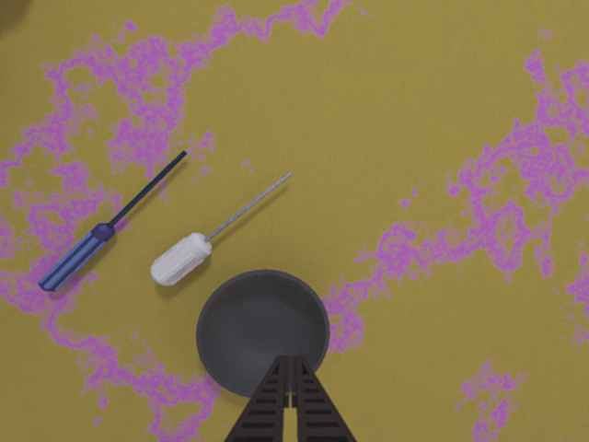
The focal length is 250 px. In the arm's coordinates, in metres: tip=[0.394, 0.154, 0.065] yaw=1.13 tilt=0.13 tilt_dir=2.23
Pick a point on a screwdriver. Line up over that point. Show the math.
Screwdriver: at (195, 248)
Where the gripper would land: (283, 288)
Offset right in the picture ≈ -0.064 m
Offset up in the picture ≈ 0.036 m
Picture right, in the arm's axes = (cos(yaw), sin(yaw)) = (cos(1.13), sin(1.13)) = (0.427, 0.904)
Picture up, in the arm's axes = (-sin(yaw), cos(yaw)) = (-0.904, 0.427)
Move = offset right × picture right + offset up × picture up = -0.064 × (0.427, 0.904) + 0.036 × (-0.904, 0.427) = (-0.060, -0.042) m
Goal = tip + move = (0.394, 0.154) + (-0.060, -0.042) = (0.334, 0.112) m
Length of the move = √((-0.060)² + (-0.042)²) = 0.073 m
Lined up before the move (within 0.02 m)? 0.073 ≥ 0.02, so no
